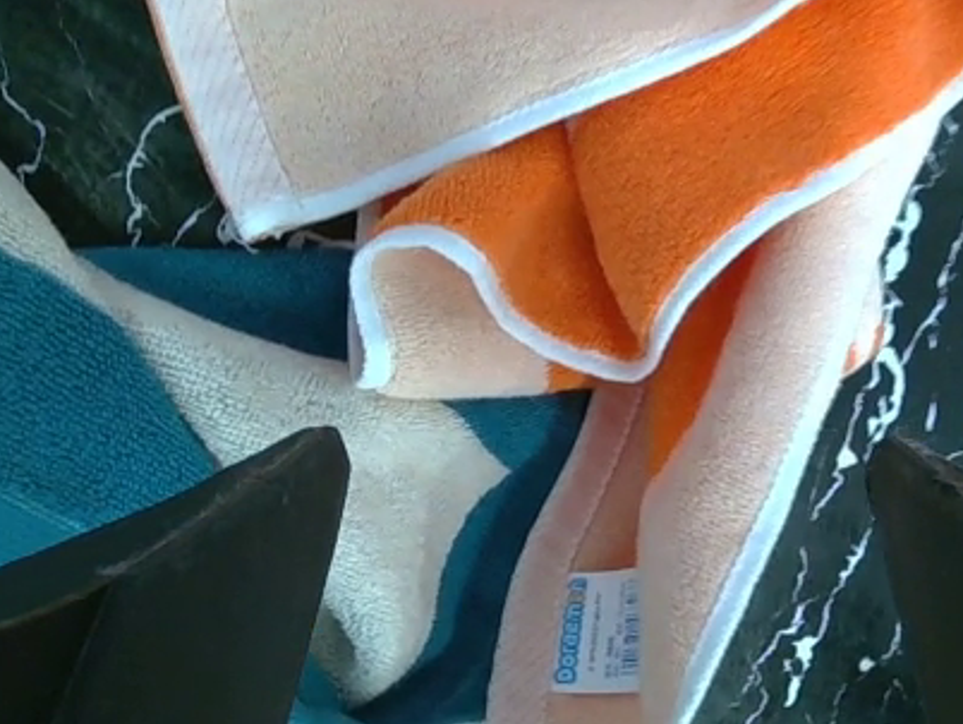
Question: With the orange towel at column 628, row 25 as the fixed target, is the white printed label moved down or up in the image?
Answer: Up.

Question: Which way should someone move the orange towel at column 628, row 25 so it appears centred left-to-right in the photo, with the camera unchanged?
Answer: Left.

